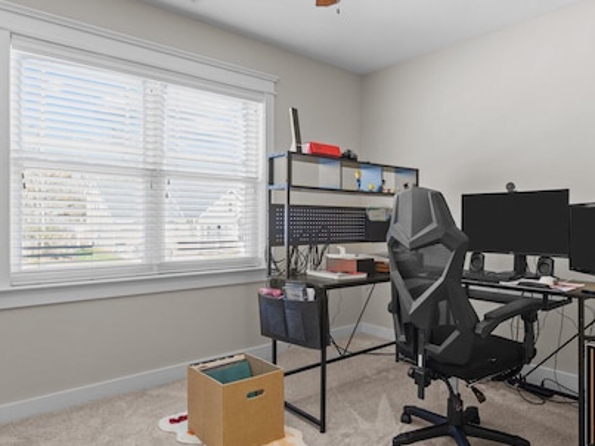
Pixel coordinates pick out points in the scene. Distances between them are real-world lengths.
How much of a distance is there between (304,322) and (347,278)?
15.4 inches

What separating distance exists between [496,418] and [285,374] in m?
1.28

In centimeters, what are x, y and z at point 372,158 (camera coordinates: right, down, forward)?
(76, -65, 441)

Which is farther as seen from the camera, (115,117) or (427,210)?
(115,117)

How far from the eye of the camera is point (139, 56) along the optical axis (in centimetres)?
303

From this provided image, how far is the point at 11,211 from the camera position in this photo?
2639 millimetres

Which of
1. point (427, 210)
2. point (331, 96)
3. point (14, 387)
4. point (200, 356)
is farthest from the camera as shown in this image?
point (331, 96)

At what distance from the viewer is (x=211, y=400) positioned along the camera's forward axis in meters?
2.23

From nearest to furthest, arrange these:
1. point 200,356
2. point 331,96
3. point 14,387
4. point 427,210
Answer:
point 427,210 < point 14,387 < point 200,356 < point 331,96

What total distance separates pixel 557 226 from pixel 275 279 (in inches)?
70.2

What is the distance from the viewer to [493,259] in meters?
3.45

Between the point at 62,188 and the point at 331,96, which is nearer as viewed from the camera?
the point at 62,188

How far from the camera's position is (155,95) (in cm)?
316

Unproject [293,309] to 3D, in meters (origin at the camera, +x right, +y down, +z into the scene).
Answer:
(-0.02, 0.49, 2.59)

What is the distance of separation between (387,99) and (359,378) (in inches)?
102

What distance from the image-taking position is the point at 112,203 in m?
2.99

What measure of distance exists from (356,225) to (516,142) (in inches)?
53.9

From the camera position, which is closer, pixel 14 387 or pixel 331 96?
pixel 14 387

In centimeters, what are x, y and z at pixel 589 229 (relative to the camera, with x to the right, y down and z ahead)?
(160, 3, 238)

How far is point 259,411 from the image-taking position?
7.47 ft

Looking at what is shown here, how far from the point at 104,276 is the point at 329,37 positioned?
8.23 ft

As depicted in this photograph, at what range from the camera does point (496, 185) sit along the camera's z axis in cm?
345

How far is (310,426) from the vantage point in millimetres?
2541
